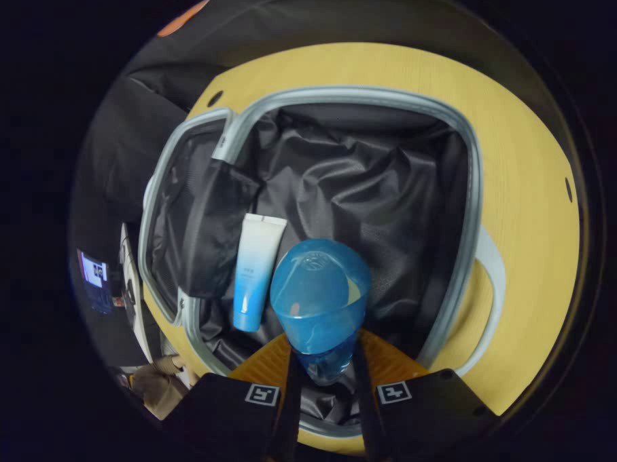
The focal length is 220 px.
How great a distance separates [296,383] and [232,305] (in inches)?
8.14

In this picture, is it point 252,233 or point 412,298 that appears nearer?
point 412,298

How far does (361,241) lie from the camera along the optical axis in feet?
0.632

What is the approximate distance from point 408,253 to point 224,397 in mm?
176

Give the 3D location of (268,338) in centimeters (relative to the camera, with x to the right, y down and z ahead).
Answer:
(-4.8, 14.0, 23.0)

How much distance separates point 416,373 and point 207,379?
0.091 m

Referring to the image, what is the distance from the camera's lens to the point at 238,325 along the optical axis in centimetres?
22.6

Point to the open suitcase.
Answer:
(467, 190)

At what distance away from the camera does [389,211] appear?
7.28 inches

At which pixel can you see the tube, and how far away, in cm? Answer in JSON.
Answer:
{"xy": [254, 271], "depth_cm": 22.6}

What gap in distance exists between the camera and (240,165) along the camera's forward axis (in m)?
0.235

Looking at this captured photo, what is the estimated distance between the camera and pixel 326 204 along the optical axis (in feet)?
0.687

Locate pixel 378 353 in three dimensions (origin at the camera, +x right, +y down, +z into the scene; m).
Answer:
(0.036, 0.071, 0.094)

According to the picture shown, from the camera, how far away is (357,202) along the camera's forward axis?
0.196m

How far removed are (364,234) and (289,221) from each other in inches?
3.12

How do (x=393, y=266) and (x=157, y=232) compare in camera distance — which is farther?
(x=157, y=232)

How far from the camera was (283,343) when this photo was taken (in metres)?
0.112

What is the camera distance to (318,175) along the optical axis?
0.714ft

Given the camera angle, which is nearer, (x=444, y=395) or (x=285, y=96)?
(x=444, y=395)
